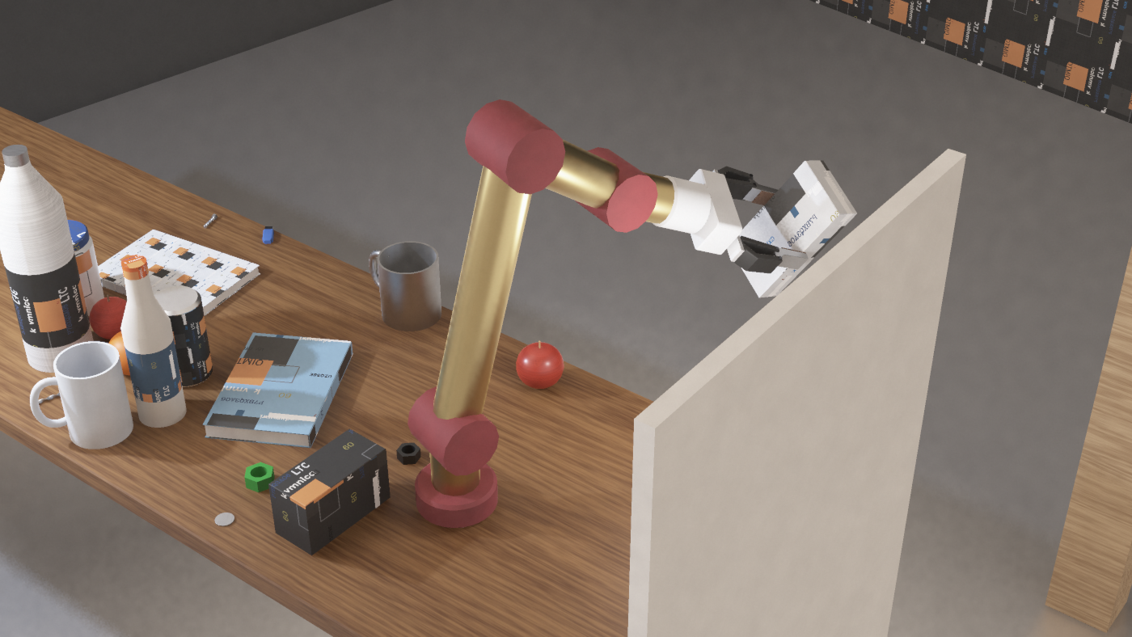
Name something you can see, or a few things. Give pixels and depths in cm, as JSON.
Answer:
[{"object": "coin", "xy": [224, 519], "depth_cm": 183.4}, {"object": "bottle", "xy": [40, 262], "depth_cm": 197.8}]

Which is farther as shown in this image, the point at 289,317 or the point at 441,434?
the point at 289,317

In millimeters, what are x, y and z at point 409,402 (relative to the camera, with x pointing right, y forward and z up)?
(-203, 2020, -108)

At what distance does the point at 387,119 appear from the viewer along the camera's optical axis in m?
4.451

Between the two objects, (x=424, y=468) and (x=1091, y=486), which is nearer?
(x=424, y=468)

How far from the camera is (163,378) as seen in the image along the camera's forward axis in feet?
6.369

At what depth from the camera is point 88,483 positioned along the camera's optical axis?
1.927 m

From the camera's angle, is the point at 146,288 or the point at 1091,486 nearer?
the point at 146,288

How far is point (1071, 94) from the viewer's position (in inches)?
178.28

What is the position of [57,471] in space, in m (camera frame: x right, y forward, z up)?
(-1.038, 3.187, -0.313)

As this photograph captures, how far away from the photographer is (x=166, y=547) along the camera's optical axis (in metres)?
3.002

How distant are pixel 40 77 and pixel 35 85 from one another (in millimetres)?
28

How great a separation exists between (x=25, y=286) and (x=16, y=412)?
16.3 cm

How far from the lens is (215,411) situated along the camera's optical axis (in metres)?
1.970

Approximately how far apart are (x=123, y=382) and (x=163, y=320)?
0.098 metres

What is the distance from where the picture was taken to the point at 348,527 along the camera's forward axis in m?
1.821

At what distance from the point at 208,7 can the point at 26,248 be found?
9.365ft

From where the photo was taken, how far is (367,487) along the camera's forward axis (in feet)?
5.979
